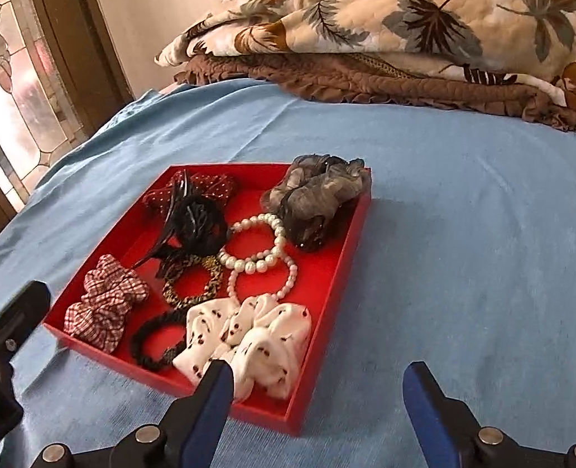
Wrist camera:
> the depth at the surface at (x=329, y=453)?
Close to 16.2 cm.
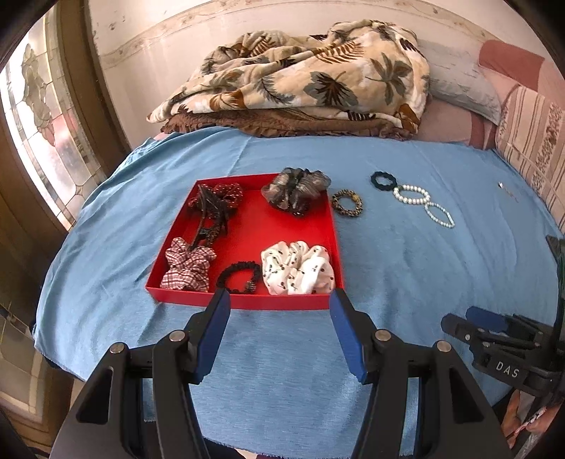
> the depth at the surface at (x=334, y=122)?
Close to 52.7 cm.
